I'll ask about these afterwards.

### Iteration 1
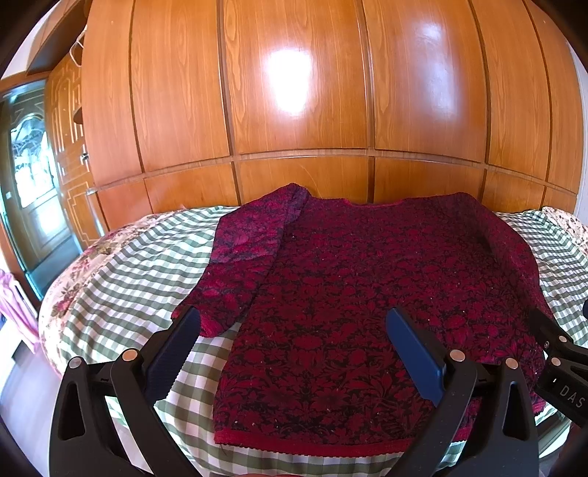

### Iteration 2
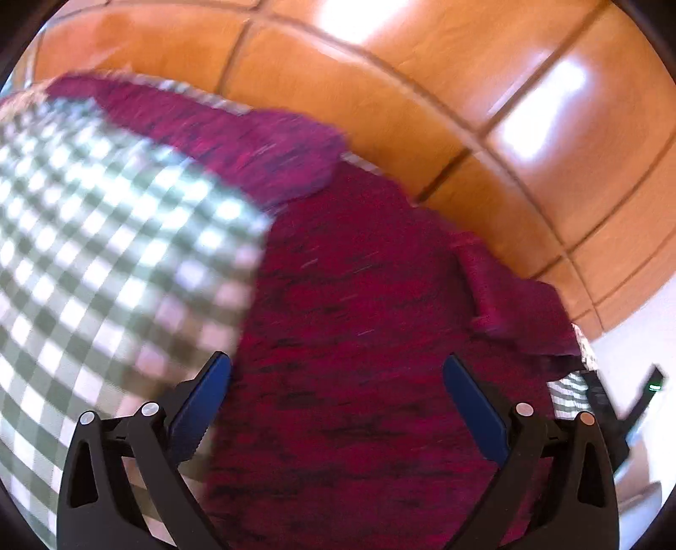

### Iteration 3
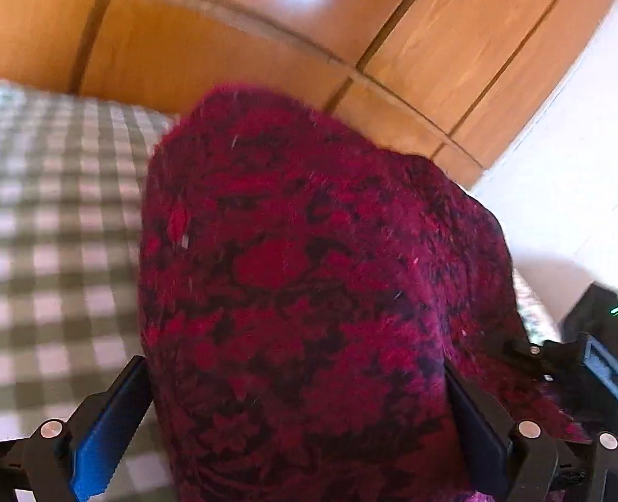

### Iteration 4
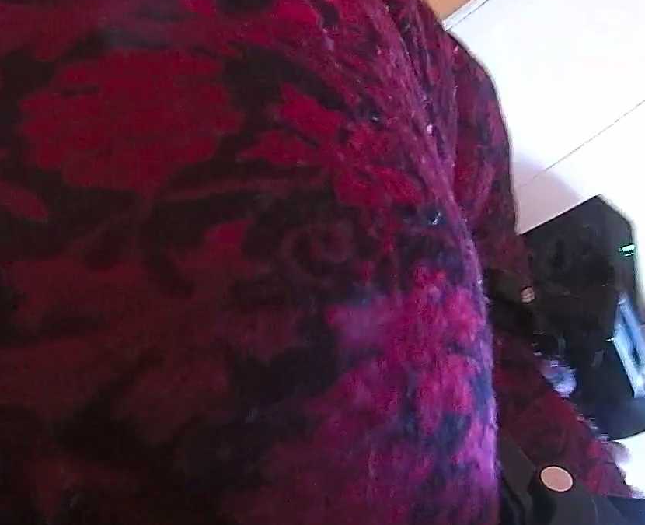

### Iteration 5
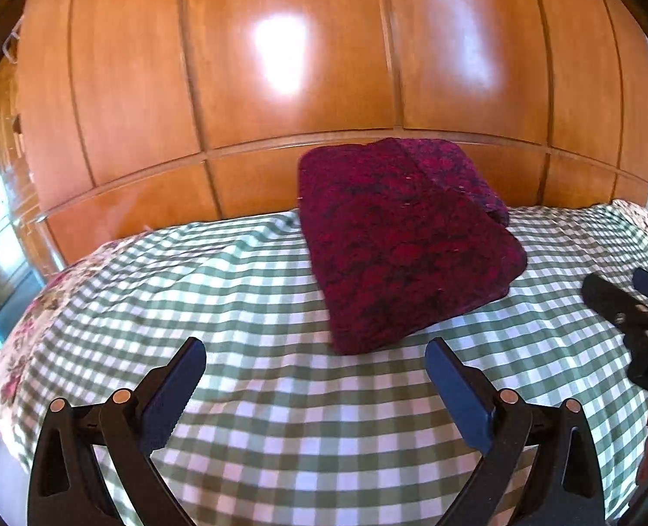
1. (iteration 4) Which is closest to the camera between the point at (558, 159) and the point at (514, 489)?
The point at (514, 489)
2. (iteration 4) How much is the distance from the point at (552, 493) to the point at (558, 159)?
1.081 m
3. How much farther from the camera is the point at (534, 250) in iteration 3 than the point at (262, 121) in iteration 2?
0.720 m
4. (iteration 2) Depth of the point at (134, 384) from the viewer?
0.097 m
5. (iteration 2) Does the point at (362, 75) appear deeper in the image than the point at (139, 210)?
Yep
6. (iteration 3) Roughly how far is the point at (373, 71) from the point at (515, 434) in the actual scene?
0.599 m
